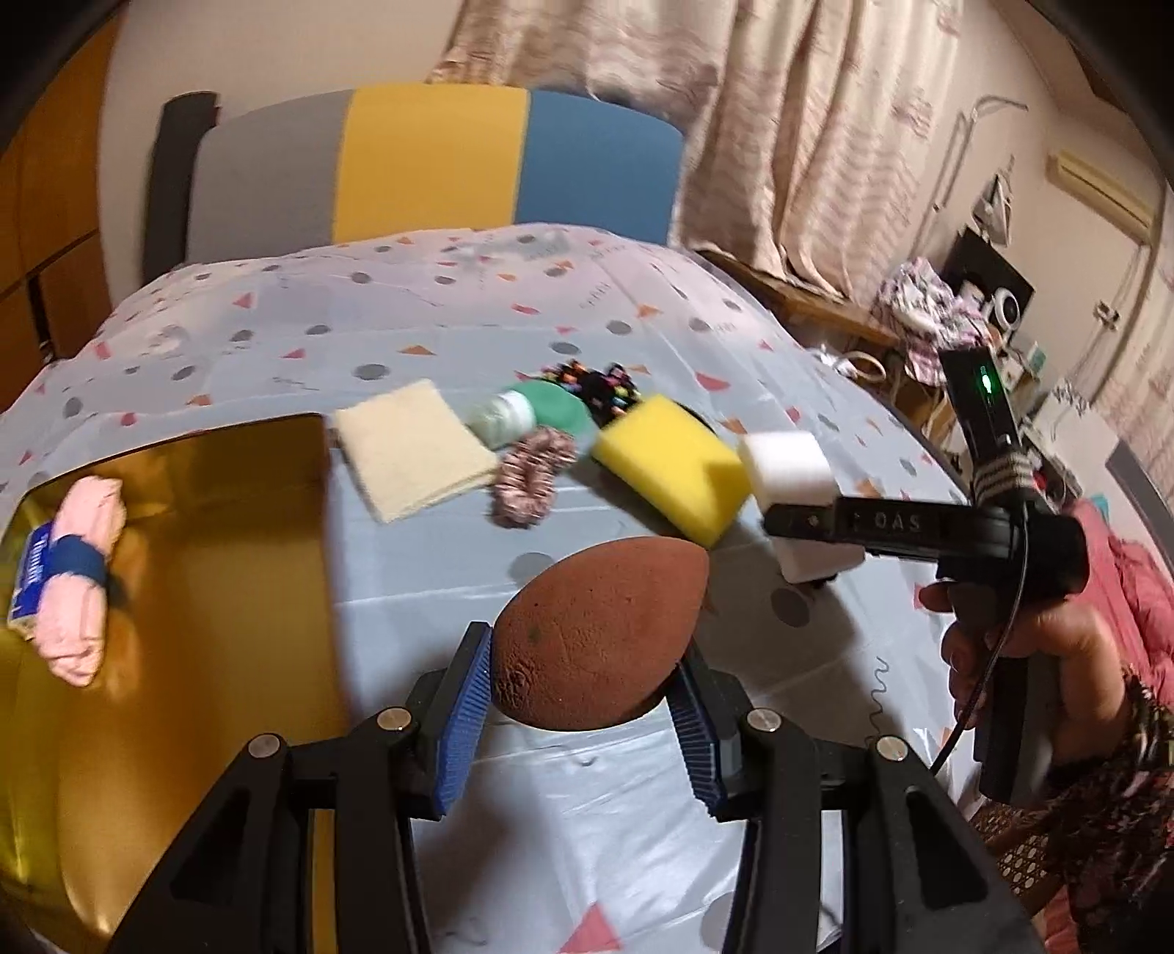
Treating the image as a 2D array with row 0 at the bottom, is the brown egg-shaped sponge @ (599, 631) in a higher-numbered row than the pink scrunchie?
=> no
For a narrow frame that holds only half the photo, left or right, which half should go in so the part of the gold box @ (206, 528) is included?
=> left
